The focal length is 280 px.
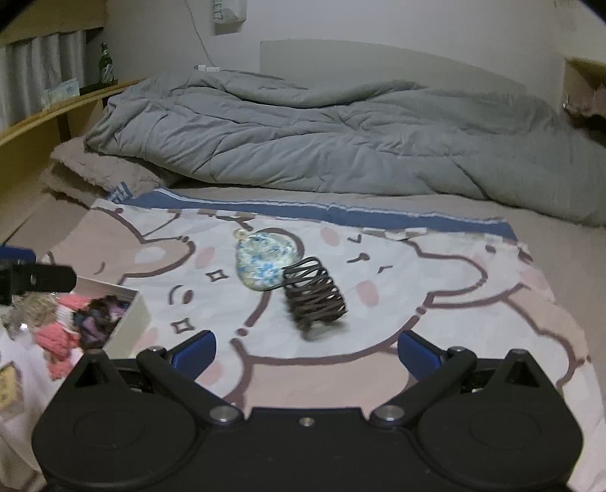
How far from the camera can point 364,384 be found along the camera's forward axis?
0.271 meters

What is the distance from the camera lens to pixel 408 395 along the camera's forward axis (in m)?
0.062

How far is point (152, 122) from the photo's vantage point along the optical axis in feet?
1.923

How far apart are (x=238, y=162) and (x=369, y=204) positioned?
32.4cm

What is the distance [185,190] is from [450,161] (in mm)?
678

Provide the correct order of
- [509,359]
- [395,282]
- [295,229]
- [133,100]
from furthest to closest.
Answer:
[133,100] > [295,229] > [395,282] > [509,359]

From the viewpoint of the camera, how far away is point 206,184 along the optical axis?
0.695 m

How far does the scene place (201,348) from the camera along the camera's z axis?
110mm

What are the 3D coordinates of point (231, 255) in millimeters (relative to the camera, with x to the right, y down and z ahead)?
(-119, -13, 430)

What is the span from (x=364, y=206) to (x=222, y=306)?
36.5 cm

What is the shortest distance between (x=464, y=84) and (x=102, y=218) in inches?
50.02

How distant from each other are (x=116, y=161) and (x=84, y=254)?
0.303 m

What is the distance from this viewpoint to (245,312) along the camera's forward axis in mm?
347

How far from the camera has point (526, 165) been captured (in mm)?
598

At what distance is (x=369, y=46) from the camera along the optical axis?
2.703 ft

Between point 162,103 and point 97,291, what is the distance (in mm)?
601

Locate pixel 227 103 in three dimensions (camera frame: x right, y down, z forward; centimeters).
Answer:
(-24.7, -48.8, 73.7)

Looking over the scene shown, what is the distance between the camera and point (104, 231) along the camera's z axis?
47.5 cm

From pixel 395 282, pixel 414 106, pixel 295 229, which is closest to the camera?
pixel 395 282

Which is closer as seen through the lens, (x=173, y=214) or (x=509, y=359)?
(x=509, y=359)

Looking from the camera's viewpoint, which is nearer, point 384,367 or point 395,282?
point 384,367

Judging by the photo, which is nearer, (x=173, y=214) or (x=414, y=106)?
(x=173, y=214)

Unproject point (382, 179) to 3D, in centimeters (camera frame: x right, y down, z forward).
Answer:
(17.2, -19.7, 62.4)
